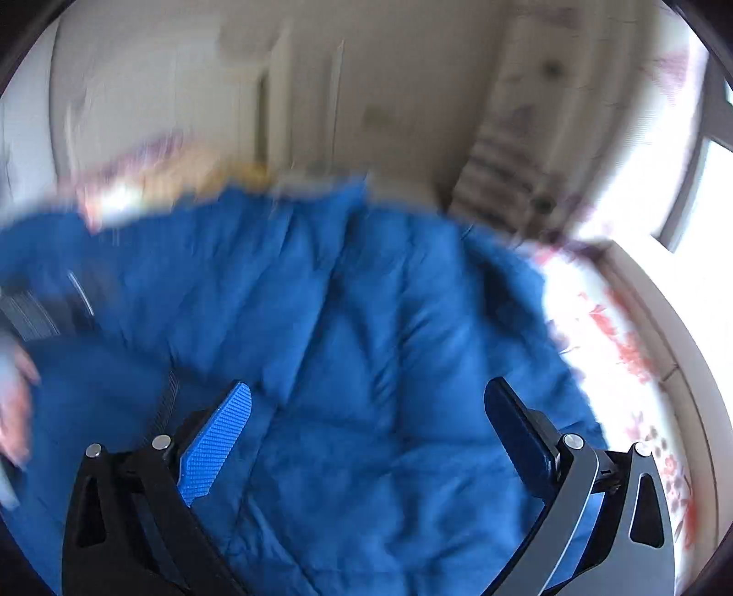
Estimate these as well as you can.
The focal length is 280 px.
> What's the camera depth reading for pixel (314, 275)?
approximately 196 mm
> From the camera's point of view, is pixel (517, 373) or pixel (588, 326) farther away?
pixel (588, 326)
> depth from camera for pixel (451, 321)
approximately 167 mm
